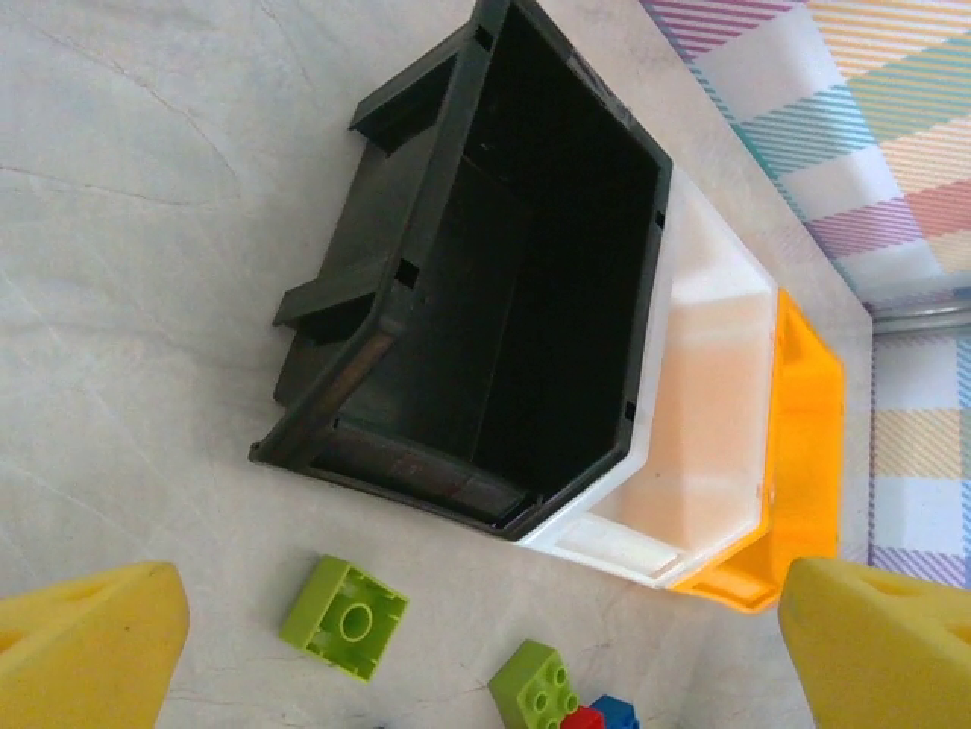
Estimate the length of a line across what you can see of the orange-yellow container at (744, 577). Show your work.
Real size ~ 18.0 cm
Opposite edges: (739, 608), (833, 354)
Size in pixels = sqrt((833 - 739)**2 + (608 - 354)**2) = 271 px
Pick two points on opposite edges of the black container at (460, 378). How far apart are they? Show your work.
Real size ~ 18.1 cm
Opposite edges: (414, 504), (559, 34)
Size in pixels = sqrt((559 - 414)**2 + (504 - 34)**2) = 492 px
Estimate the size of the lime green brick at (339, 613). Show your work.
Real size ~ 3.6 cm
Opposite edges: (300, 593), (389, 639)
Size in pixels = sqrt((389 - 300)**2 + (639 - 593)**2) = 100 px
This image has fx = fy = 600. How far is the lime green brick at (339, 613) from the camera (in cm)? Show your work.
Depth = focal length * real size / size in pixels = 600 * 3.6 / 100 = 21.6 cm
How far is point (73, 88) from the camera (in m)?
0.182
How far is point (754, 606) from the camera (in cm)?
38.4
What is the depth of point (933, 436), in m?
0.728
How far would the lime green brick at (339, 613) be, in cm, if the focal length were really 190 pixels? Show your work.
Depth = focal length * real size / size in pixels = 190 * 3.6 / 100 = 6.8 cm
